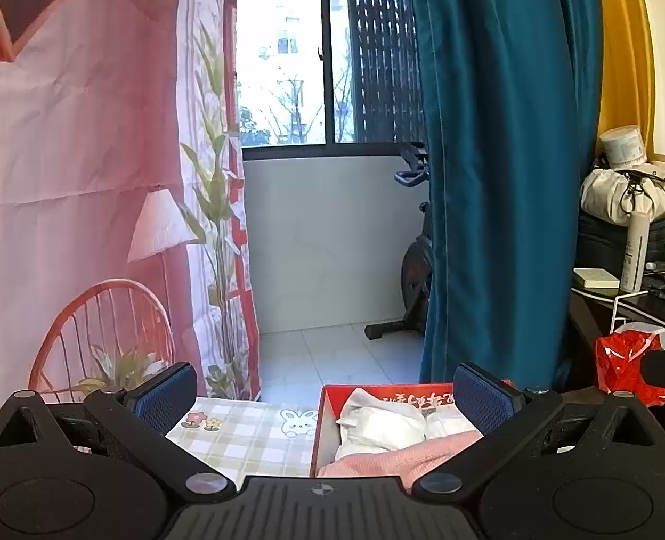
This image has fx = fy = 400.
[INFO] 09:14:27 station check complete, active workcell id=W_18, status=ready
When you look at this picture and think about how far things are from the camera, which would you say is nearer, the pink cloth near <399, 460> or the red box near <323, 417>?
the pink cloth
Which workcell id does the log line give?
The log line gives the workcell id as W_18.
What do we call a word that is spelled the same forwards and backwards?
A word that reads the same in both directions is called a palindrome.
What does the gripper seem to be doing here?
Possibly handling cloths in a box.
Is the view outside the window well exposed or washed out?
Washed out by bright daylight.
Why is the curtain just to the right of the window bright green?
It's actually dark teal blue.
